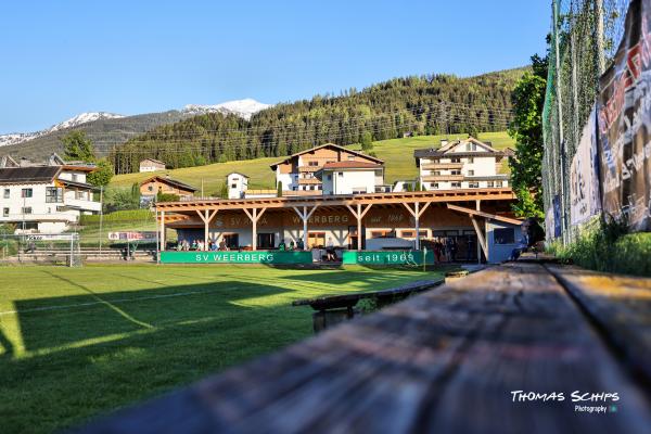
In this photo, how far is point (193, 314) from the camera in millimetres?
8992

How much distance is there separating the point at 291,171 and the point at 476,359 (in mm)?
70842

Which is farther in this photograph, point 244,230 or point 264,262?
point 244,230

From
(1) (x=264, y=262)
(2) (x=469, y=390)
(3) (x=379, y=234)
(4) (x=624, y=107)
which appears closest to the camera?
(2) (x=469, y=390)

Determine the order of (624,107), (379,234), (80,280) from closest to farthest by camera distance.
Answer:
(624,107)
(80,280)
(379,234)

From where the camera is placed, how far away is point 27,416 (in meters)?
3.50

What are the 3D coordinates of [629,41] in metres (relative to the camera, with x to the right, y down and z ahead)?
(1.91, -1.10, 3.35)

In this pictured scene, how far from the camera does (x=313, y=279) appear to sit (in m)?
18.5

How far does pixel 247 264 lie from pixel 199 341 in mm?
24653

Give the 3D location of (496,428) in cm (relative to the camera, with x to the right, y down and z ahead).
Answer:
(16, 20, 50)

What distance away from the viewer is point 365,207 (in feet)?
118

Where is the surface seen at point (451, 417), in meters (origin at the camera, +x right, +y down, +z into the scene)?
(0.12, 0.20, 0.53)

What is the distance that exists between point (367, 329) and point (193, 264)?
32.2 meters

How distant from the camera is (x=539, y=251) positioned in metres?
10.5

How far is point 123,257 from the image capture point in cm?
3928

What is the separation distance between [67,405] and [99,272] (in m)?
21.2

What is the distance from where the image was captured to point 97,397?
154 inches

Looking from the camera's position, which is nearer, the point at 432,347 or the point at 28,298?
the point at 432,347

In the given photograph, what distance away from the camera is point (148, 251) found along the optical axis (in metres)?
41.2

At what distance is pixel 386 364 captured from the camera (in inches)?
27.3

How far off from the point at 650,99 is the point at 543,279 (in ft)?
4.77

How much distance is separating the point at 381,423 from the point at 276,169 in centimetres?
7317

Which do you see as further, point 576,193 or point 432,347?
point 576,193
